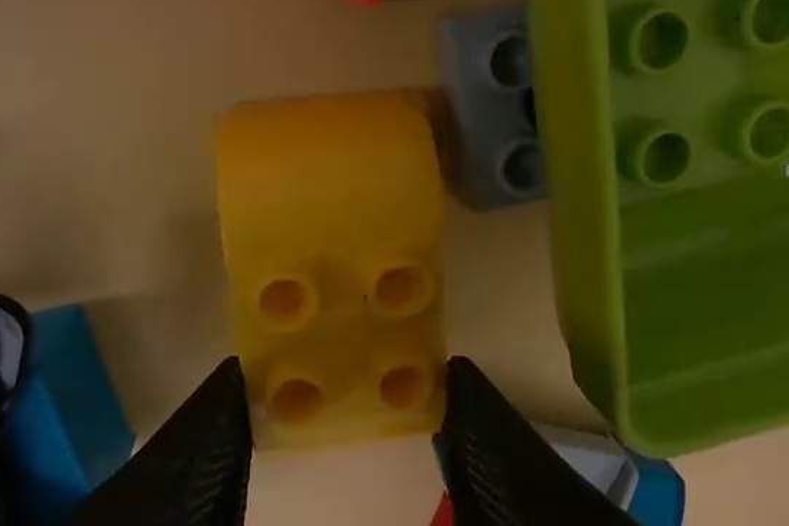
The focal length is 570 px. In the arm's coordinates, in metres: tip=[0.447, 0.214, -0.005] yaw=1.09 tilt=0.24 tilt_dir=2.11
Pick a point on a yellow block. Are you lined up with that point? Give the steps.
Yellow block: at (331, 182)
Going straight down, the gripper lands at: (341, 389)
Gap right in the image: about -0.002 m
Gap up in the image: about 0.038 m
Image right, in the arm's axes = (cos(yaw), sin(yaw)) = (cos(1.09), sin(1.09)) = (0.462, 0.887)
Image up, in the arm's axes = (-sin(yaw), cos(yaw)) = (-0.887, 0.462)
Move = gap right * image right + gap up * image up = -0.002 * (0.462, 0.887) + 0.038 * (-0.887, 0.462) = (-0.035, 0.016) m
Target = tip + move = (0.447, 0.214) + (-0.035, 0.016) = (0.412, 0.230) m
Length of the move = sqrt((-0.035)^2 + 0.016^2) = 0.038 m
Lined up (within 0.02 m)? 0.038 >= 0.02, so no
